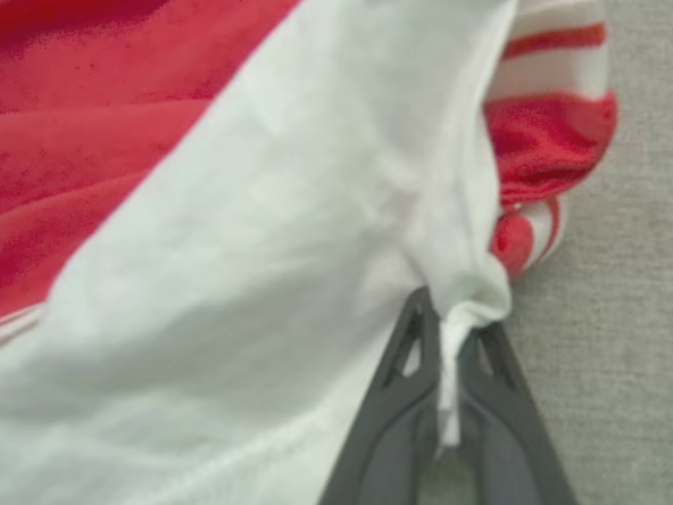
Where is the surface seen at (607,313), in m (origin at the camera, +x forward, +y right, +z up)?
(0.106, 0.055, -0.012)

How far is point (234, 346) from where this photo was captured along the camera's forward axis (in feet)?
0.317

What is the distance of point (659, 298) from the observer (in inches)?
4.10

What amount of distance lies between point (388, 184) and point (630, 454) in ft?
0.207

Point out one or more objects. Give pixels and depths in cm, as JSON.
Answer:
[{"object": "white sleeve", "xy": [242, 323], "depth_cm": 9.5}]

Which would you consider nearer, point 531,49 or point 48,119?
point 531,49

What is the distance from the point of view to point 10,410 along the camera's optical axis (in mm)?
99

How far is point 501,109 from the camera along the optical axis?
0.322 feet

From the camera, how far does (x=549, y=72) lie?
93 mm

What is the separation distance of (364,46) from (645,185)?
80 mm

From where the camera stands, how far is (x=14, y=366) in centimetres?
9.8

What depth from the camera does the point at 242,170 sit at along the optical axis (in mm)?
92

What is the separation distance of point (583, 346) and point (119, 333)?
0.081 m

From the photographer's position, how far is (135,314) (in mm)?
93

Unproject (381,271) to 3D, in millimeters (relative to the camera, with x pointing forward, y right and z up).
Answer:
(98, 8, -3)

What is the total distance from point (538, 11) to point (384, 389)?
0.065 metres

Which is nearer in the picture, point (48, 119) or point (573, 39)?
point (573, 39)
